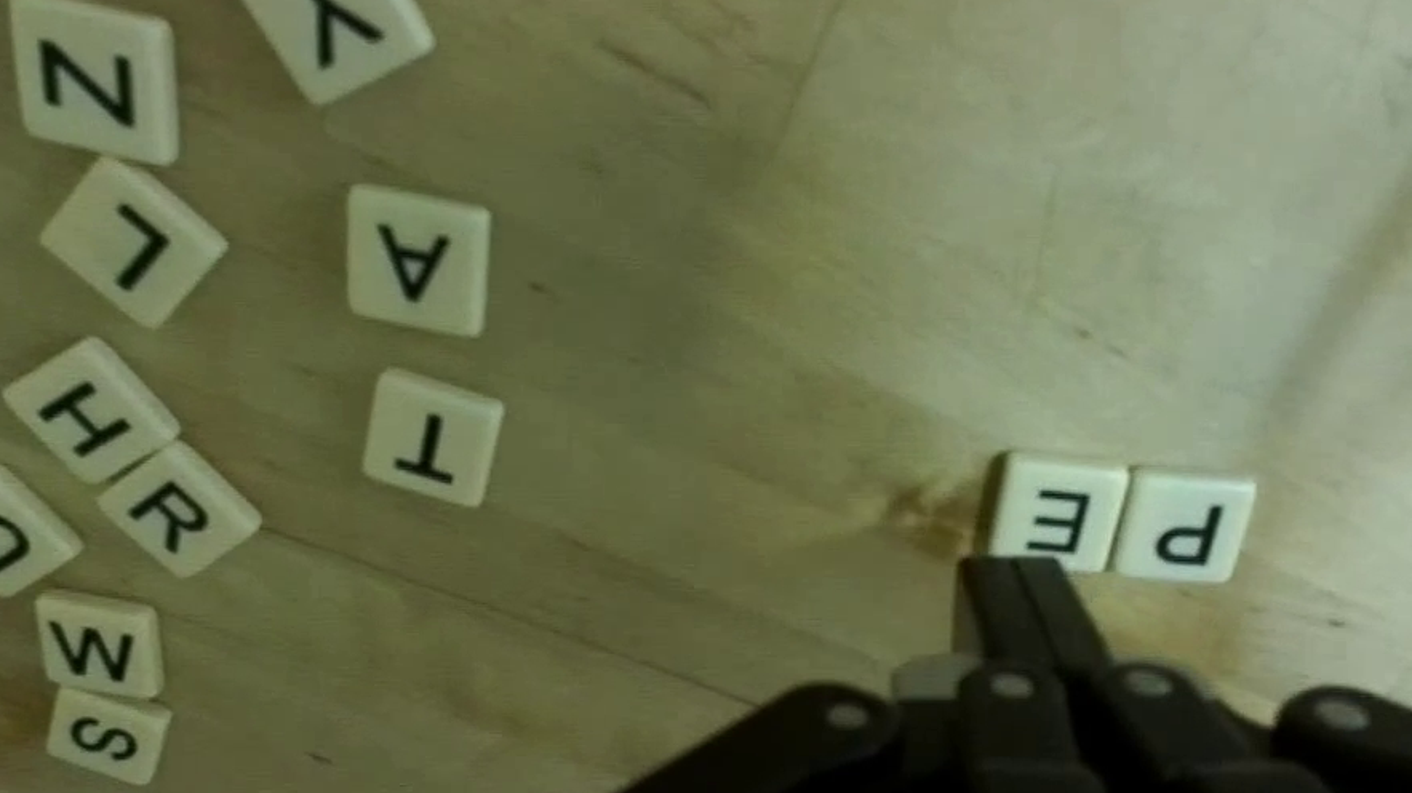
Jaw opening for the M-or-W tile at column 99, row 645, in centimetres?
Just about 2.0 centimeters.

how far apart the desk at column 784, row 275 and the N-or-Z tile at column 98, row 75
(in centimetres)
That's roughly 9.3 centimeters.

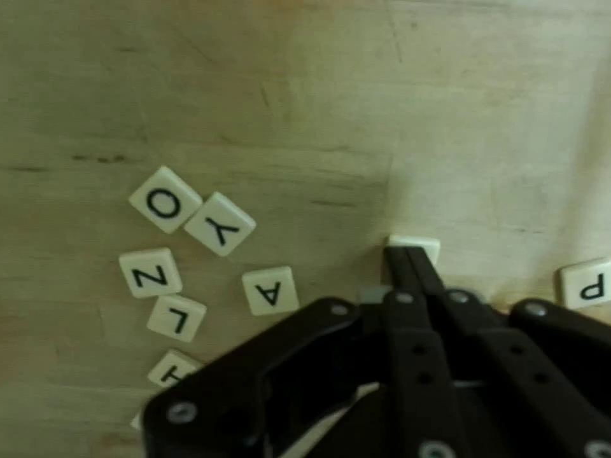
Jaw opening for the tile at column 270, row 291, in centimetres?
Just about 2.0 centimeters.

